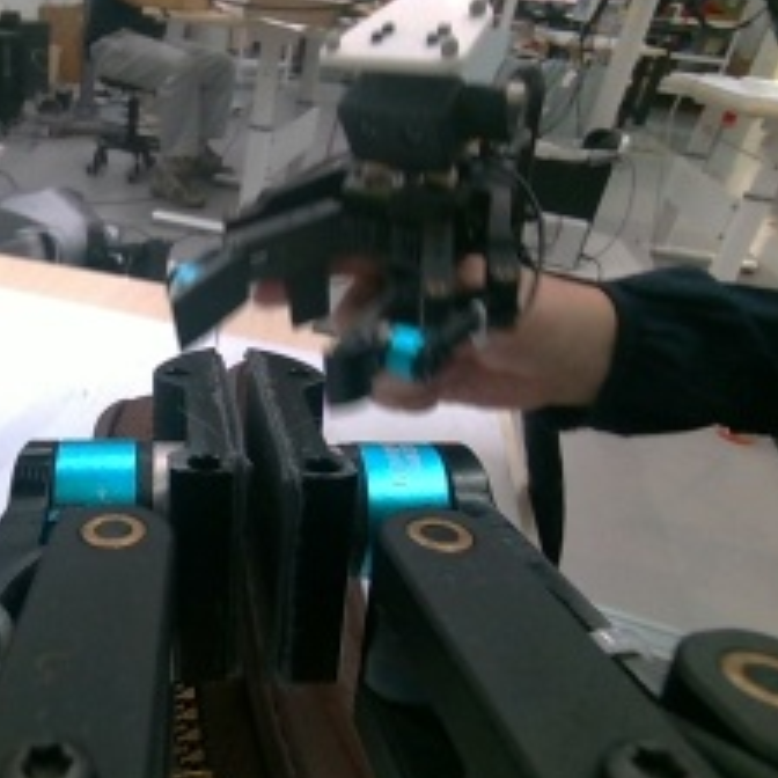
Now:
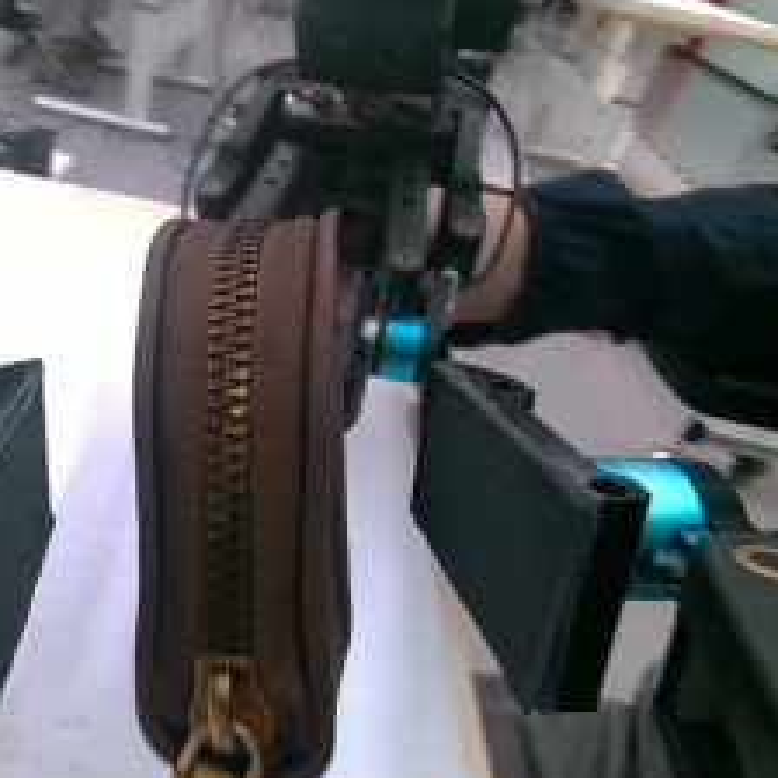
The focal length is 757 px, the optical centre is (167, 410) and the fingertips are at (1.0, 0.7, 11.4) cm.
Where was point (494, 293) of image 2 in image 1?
[584, 377]
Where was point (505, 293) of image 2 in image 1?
[595, 377]
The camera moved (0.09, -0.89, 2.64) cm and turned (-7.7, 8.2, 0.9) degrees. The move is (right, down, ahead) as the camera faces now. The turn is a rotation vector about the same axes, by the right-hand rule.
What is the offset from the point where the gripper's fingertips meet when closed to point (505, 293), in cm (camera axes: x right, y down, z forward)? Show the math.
In image 1: (595, 377)
Lens distortion: too large to triangulate
Depth by eye ≈ 32.3 cm
Right of the camera = (x − centre x) × depth / focal length = (505 − 167) × 32.3 / 757 = 14.4 cm
Down from the camera = (y − centre y) × depth / focal length = (293 − 410) × 32.3 / 757 = -5.0 cm
Offset = (right, down, depth) − fingertips = (14.4, -5.0, 32.3) − (1.0, 0.7, 11.4) = (13.4, -5.7, 20.9) cm
Between the fingers? no
